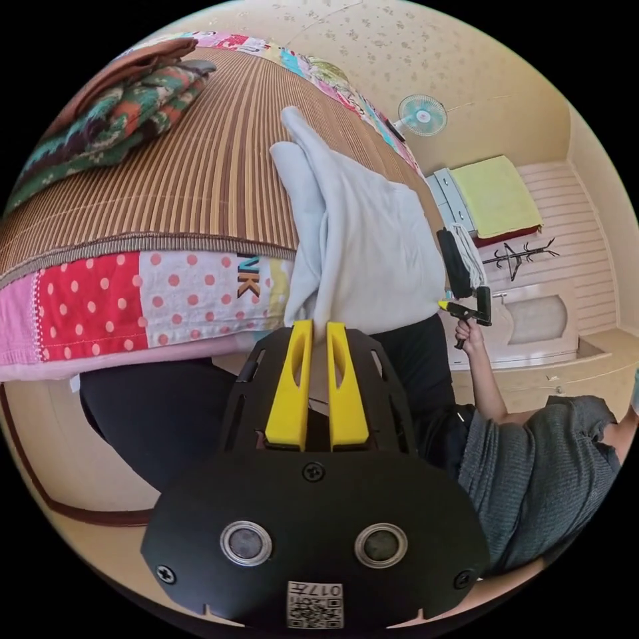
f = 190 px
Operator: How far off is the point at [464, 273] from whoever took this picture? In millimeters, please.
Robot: 799 mm
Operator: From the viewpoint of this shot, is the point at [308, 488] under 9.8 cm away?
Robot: yes
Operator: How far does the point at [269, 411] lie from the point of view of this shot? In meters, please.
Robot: 0.069 m
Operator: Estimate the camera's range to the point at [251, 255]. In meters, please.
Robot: 0.171 m
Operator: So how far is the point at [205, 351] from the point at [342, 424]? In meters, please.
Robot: 0.163 m
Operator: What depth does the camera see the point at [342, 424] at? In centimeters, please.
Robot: 6.6 cm
